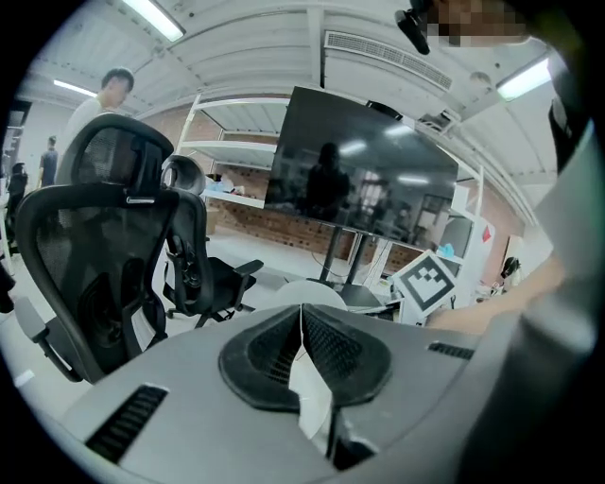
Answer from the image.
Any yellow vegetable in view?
no
Tell me how far into the scene the chair seen at (309, 291) sits, measured from the camera. A rough figure will do. Say it as you would aloud. (Use "absent" if it's out of view.)
fifty-two centimetres
